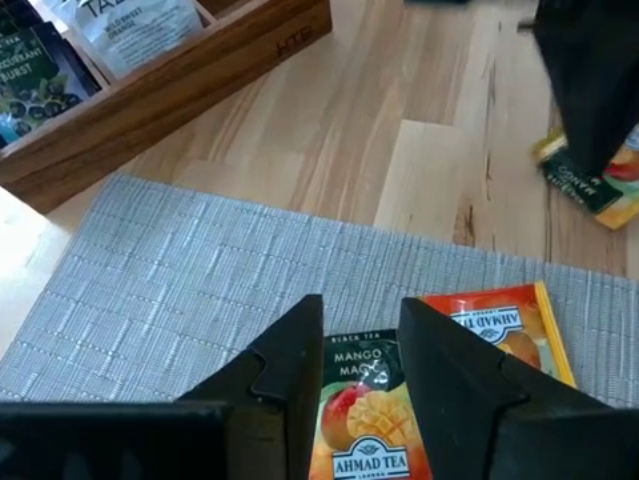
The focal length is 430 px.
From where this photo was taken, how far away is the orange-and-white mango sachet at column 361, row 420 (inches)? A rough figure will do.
8
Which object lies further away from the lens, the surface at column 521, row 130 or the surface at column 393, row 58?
surface at column 393, row 58
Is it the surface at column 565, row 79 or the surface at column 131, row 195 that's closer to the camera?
surface at column 565, row 79
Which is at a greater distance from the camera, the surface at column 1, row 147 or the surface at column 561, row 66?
surface at column 1, row 147
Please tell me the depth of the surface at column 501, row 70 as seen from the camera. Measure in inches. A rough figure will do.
11
